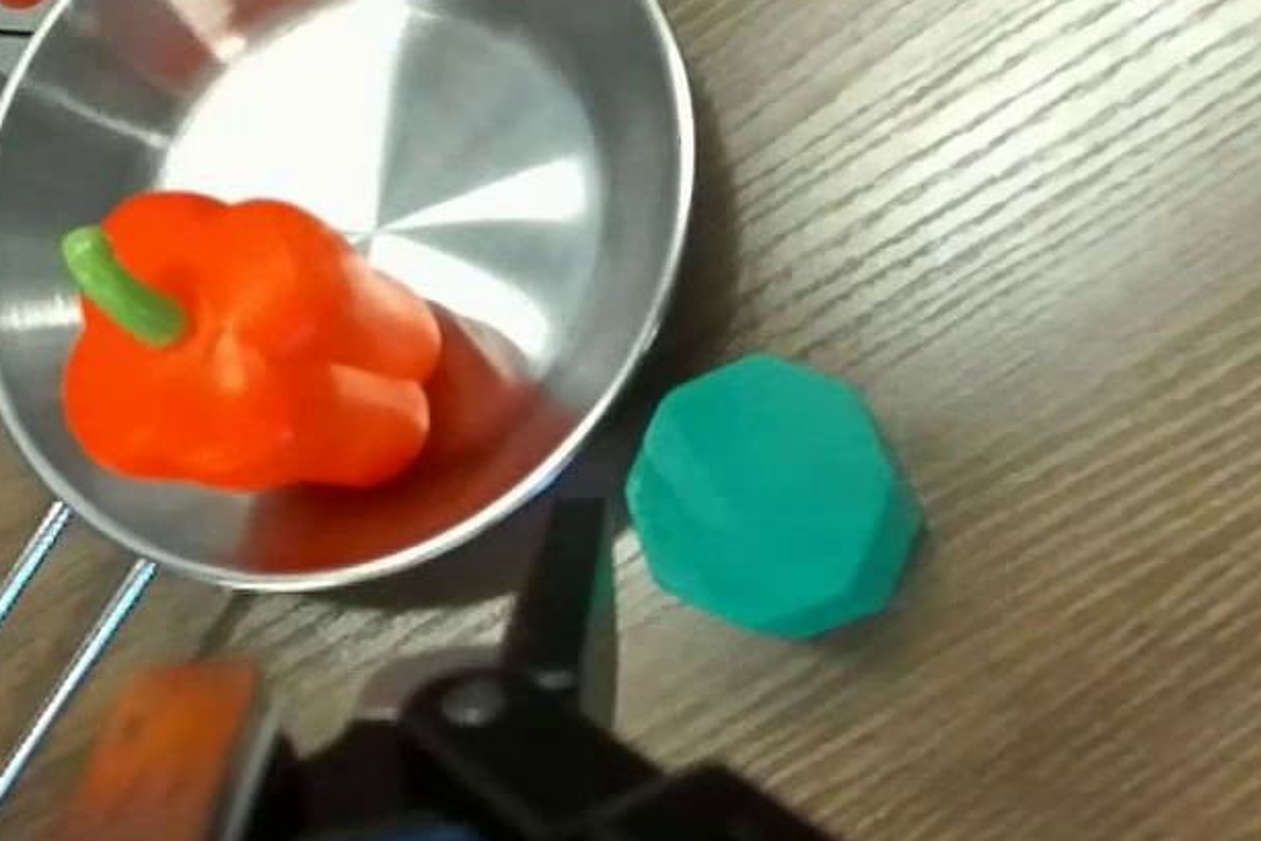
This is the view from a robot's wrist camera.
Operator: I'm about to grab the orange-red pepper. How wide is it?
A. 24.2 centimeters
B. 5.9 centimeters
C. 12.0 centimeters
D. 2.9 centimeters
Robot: B.
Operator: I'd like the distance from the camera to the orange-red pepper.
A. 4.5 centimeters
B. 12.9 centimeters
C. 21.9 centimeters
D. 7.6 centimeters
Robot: C.
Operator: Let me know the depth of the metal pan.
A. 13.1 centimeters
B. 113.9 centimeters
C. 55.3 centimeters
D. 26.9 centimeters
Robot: D.
